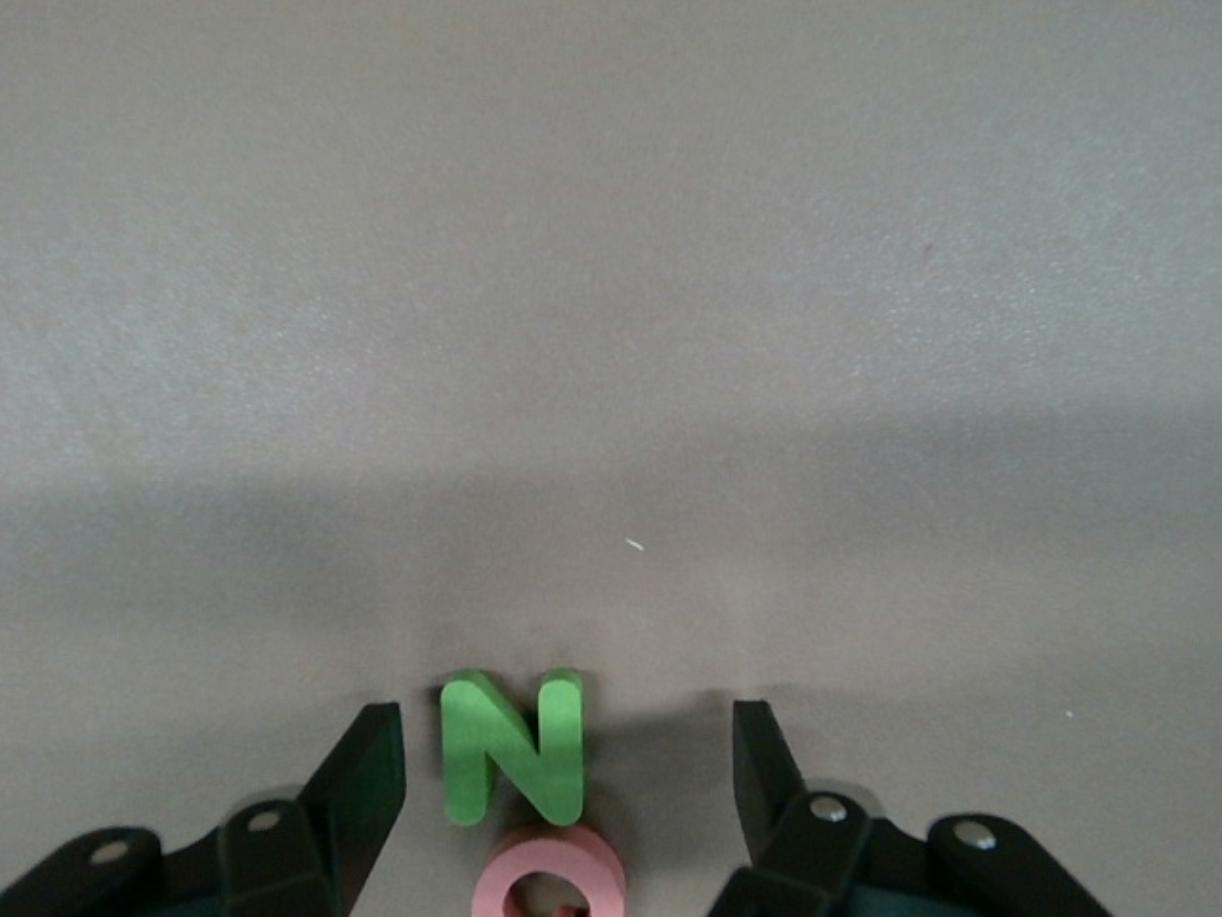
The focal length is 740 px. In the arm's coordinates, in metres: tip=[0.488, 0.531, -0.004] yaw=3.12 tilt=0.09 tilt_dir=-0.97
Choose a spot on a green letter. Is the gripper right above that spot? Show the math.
Green letter: pixel (485, 734)
Going straight down, the gripper lands at: (566, 730)
Offset right in the image ≈ -0.017 m
Offset up in the image ≈ 0.002 m
Image right, in the arm's axes = (cos(yaw), sin(yaw)) = (cos(3.12), sin(3.12)) = (-1.000, 0.022)
Image up, in the arm's axes = (-sin(yaw), cos(yaw)) = (-0.022, -1.000)
Move = offset right × image right + offset up × image up = -0.017 × (-1.000, 0.022) + 0.002 × (-0.022, -1.000) = (0.017, -0.002) m
New position = tip + move = (0.488, 0.531) + (0.017, -0.002) = (0.505, 0.529) m
Distance to move = √(0.017² + (-0.002)²) = 0.017 m
Lined up (within 0.02 m)? 0.017 < 0.02, so yes
